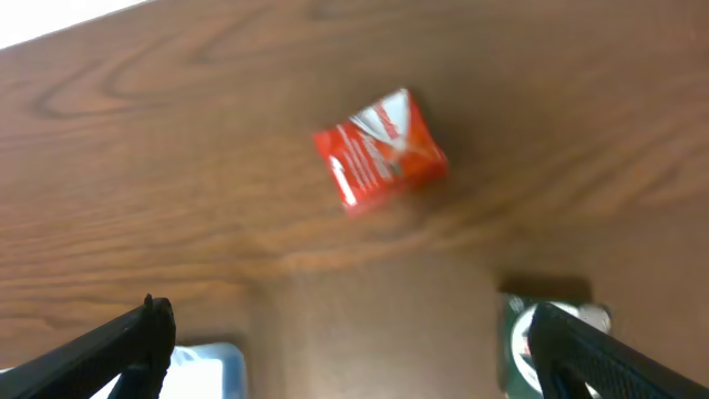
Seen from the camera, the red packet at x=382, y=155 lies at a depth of 26.8 cm.
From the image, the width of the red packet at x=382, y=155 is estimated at 7.9 cm.
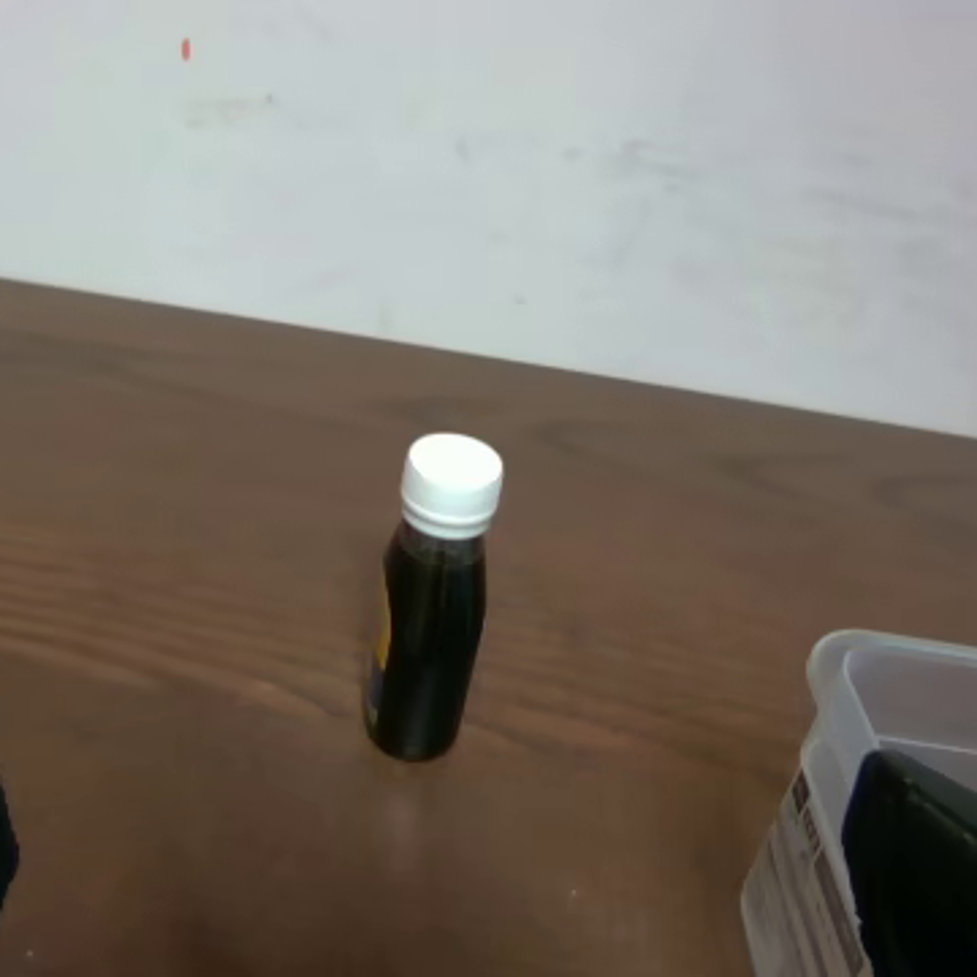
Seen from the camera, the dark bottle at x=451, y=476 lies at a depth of 25.9 cm.
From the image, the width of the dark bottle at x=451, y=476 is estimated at 3.1 cm.
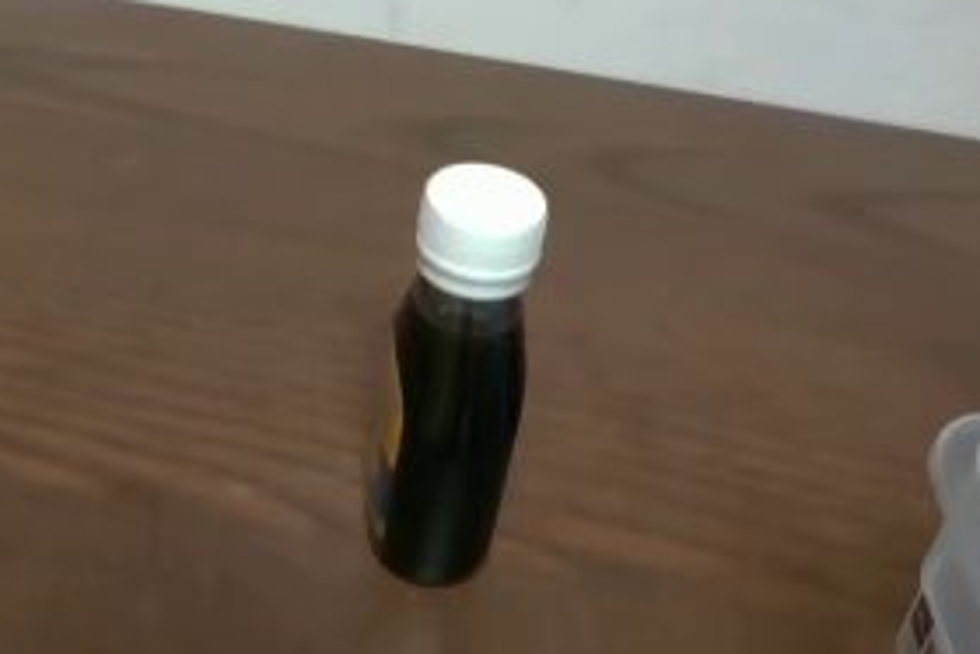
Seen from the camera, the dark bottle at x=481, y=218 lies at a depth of 26.0 cm.
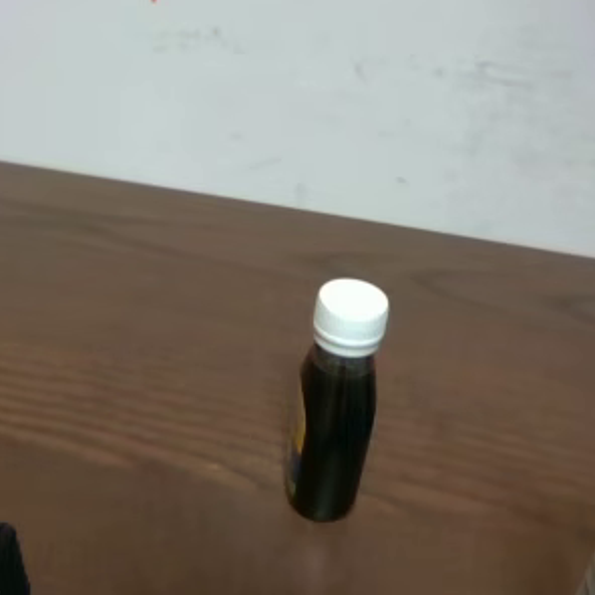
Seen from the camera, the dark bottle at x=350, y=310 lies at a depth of 26.0 cm.
